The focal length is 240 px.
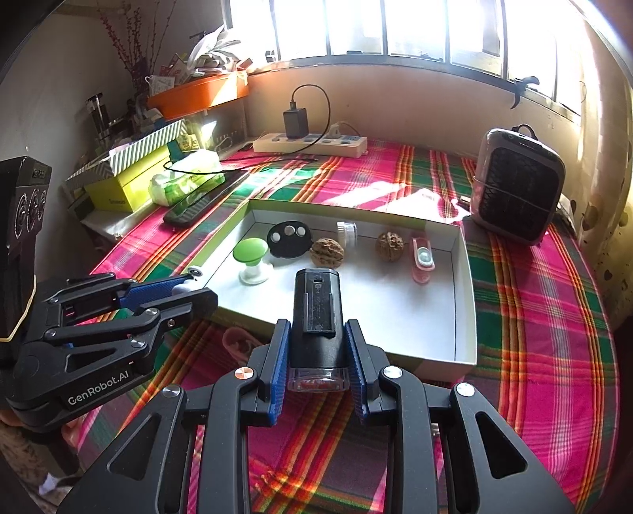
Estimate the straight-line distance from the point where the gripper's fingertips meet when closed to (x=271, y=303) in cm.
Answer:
9.1

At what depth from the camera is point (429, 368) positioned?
0.133 m

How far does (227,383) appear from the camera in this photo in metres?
0.072

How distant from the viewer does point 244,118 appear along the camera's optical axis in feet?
1.902

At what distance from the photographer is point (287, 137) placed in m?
0.498

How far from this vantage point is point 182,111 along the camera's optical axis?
0.435 m

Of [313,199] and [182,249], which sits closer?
[182,249]

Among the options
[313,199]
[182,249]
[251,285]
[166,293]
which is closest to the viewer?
[166,293]

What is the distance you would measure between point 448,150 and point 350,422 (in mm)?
570

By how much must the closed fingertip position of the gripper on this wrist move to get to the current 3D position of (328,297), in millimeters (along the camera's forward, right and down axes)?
(-8, 6, -21)

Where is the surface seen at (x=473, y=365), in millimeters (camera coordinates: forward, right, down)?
(118, 99, 62)

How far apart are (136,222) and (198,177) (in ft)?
0.479

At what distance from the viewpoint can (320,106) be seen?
516 millimetres

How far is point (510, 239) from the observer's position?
244mm

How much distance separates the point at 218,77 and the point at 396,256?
55.0 centimetres

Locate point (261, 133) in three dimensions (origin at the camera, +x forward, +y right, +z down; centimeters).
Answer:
(62.4, -15.6, -38.2)

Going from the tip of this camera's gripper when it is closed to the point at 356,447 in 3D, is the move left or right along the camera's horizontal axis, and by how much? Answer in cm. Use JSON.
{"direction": "right", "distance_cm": 2.6}

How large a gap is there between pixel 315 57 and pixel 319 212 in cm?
48.5

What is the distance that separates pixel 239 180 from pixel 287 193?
0.100 meters

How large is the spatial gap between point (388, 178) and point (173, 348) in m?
0.377

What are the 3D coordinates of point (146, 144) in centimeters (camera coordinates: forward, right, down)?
(34.7, -32.8, -23.5)

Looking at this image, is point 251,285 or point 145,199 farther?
point 145,199

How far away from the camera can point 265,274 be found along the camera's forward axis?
0.760 feet

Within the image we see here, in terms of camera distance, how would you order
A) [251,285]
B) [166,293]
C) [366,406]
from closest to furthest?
[366,406]
[166,293]
[251,285]

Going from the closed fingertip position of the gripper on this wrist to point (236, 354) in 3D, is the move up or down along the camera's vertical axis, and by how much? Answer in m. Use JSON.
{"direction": "down", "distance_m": 0.028}

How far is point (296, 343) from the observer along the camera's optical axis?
0.106m
